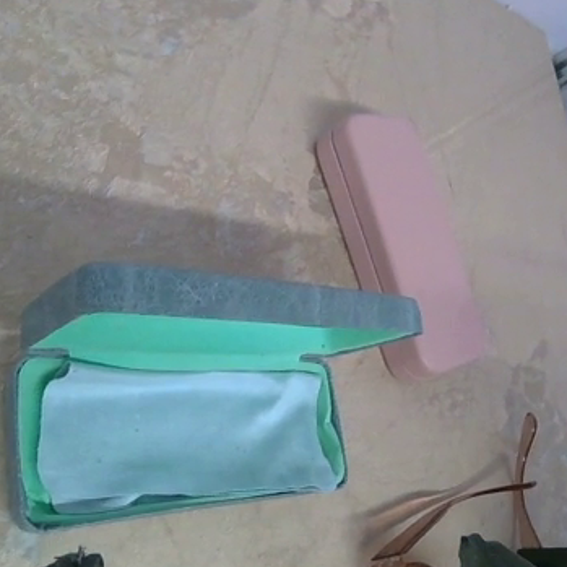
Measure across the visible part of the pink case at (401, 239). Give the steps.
Real span: about 16.0 cm
Endpoints: (359, 115), (445, 369)
Span in pixels = sqrt((445 - 359)^2 + (369 - 115)^2) = 268 px
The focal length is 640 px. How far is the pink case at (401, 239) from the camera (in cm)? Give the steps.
Depth = focal length * real span / span in pixels = 640 * 16.0 / 268 = 38.2 cm
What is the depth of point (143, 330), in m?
0.218
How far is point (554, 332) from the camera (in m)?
0.529
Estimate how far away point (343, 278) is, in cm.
38.2
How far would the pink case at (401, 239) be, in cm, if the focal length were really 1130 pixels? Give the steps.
Depth = focal length * real span / span in pixels = 1130 * 16.0 / 268 = 67.5 cm
